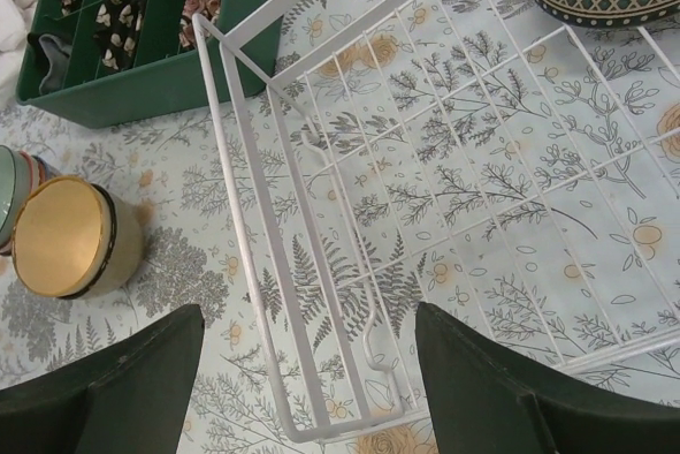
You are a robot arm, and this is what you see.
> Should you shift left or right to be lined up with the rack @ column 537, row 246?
right
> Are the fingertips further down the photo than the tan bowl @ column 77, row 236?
yep
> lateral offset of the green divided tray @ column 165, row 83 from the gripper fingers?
left 13.4 cm
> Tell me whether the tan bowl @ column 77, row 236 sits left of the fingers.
yep
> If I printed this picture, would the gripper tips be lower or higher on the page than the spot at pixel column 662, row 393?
higher
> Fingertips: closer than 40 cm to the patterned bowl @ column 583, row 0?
yep
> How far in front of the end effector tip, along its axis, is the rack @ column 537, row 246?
10.2 cm
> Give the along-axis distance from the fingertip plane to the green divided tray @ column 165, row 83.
30.1 cm
